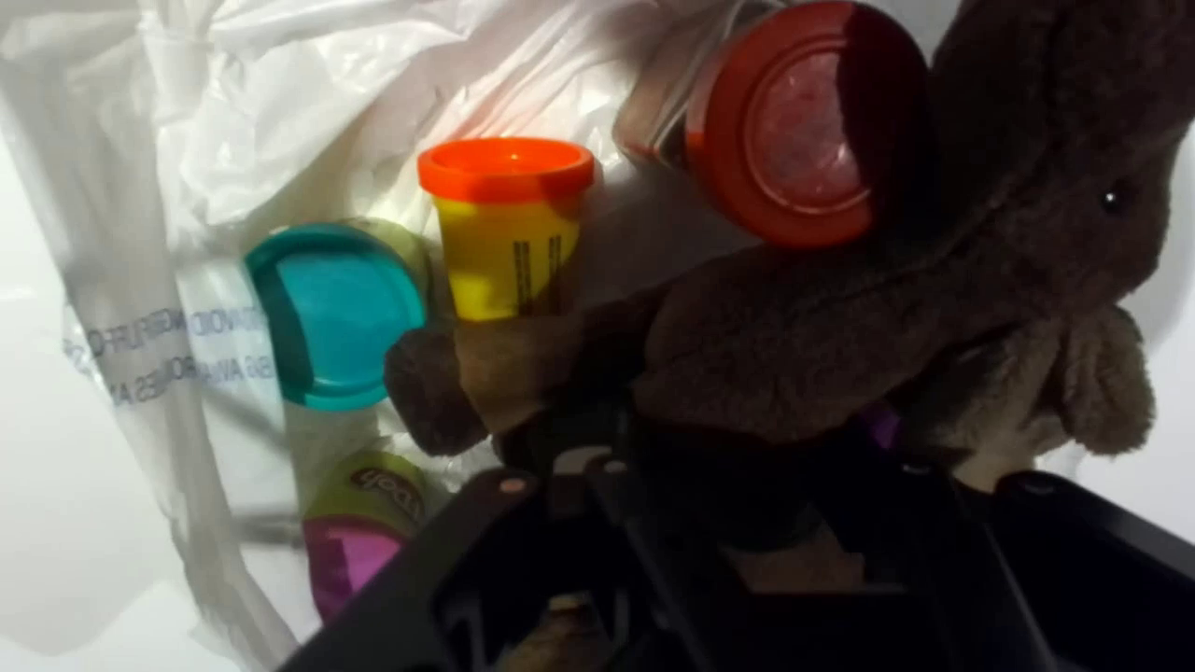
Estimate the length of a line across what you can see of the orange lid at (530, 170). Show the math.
Physical size ≈ 4.7 cm
Endpoints: (418, 170), (593, 170)
Size in the image = 593 - 418 = 175 px
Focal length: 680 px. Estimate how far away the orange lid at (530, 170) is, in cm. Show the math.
Depth = focal length × physical size / size in the image = 680 × 4.7 / 175 = 18.3 cm
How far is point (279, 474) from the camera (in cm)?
17.8
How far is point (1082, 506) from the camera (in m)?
0.11
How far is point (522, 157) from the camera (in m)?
0.20
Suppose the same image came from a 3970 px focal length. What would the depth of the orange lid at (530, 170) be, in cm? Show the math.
Depth = focal length × physical size / size in the image = 3970 × 4.7 / 175 = 106.6 cm
